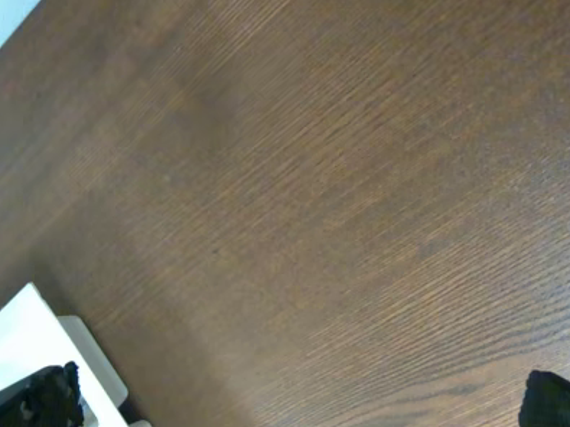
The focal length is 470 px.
[request] Checking: how far is the point at (67, 351) from my camera right now?
[reply] The point at (67, 351) has a depth from the camera of 33.3 centimeters.
[request] Checking: how far is the point at (528, 325) from my camera right now?
[reply] The point at (528, 325) has a depth from the camera of 27.6 centimeters.
[request] Checking: how far is the point at (557, 146) from my camera right now?
[reply] The point at (557, 146) has a depth from the camera of 26.4 centimeters.
[request] Checking: how far is the point at (6, 300) from my camera right now?
[reply] The point at (6, 300) has a depth from the camera of 42.0 centimeters.
